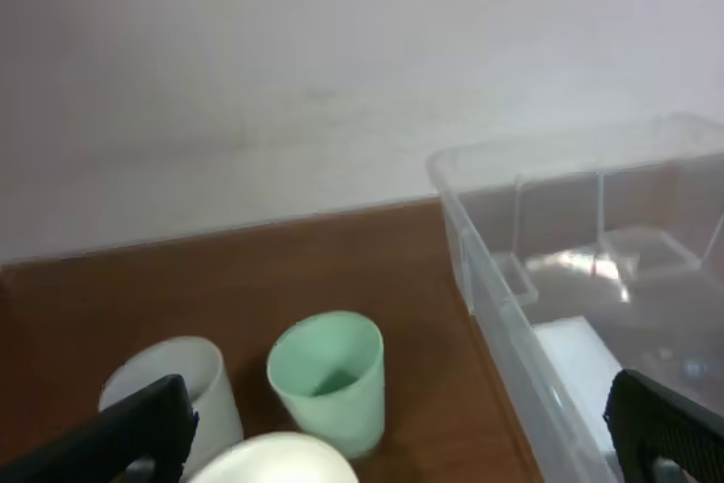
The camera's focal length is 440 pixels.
The green cup seen at column 325, row 362 sideways from the fingers: how far?
A: right 2.4 inches
B: left 2.4 inches
Answer: B
To get the tool pointing straight at the white bowl seen at column 279, row 456, which way do I go and by how much?
A: left 3.2 inches, down 7.0 inches
B: left 3.2 inches, up 7.0 inches
C: right 3.2 inches, up 7.0 inches
D: right 3.2 inches, down 7.0 inches
Answer: A
How big is the sideways gap from the hand to the white cup seen at column 187, row 356, and which way?
A: right 6.4 inches
B: left 6.4 inches
Answer: B
How far is the white bowl seen at column 279, row 456 beyond where the jaws currently end, along the gripper axis?
A: 4.8 inches
B: 2.4 inches
Answer: A
How much more forward travel do the fingers need to be level with the green cup seen at column 325, row 362?
A: 1.7 inches
B: 4.6 inches
C: 7.5 inches
D: 2.8 inches
Answer: C
